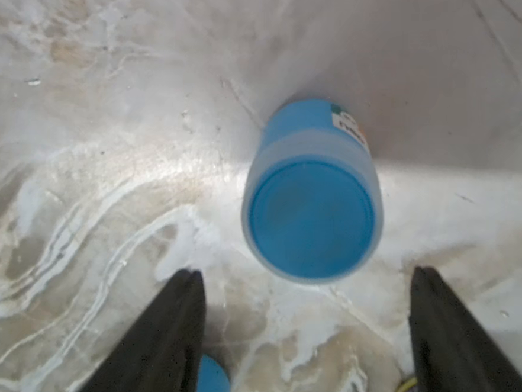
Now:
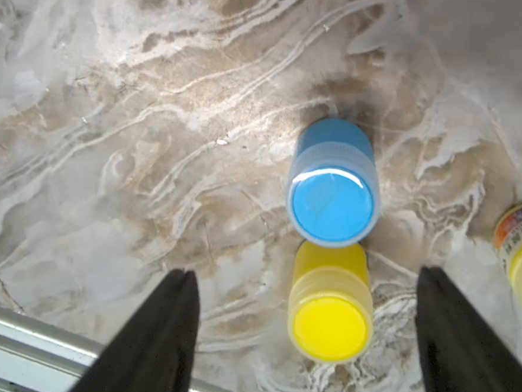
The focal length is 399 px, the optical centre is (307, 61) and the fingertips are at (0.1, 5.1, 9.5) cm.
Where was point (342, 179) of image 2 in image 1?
out of view
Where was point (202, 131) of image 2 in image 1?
out of view
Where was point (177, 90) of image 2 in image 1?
out of view
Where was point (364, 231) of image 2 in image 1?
out of view
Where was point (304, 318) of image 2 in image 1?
out of view
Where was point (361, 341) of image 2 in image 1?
out of view
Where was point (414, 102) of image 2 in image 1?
[249, 308]
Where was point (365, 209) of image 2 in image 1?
out of view
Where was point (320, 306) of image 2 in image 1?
out of view
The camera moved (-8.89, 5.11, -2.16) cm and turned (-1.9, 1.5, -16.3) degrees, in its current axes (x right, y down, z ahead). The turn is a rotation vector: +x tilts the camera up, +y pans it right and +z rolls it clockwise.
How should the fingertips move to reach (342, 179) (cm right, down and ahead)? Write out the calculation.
In image 1: out of view, so can't triangulate
Estimated depth ≈ 13.7 cm
Right of the camera ≈ 1.2 cm
Down from the camera ≈ 3.8 cm
Offset = (right, down, depth) − fingertips = (1.2, 3.8, 13.7) − (0.1, 5.1, 9.5) = (1.1, -1.3, 4.2) cm
Is that point where the fingertips would close? no
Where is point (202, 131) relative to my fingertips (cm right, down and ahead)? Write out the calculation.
In image 1: out of view, so can't triangulate
Estimated depth ≈ 17.3 cm
Right of the camera ≈ -4.6 cm
Down from the camera ≈ 2.8 cm
Offset = (right, down, depth) − fingertips = (-4.6, 2.8, 17.3) − (0.1, 5.1, 9.5) = (-4.7, -2.3, 7.8) cm
Is that point where the fingertips would close? no
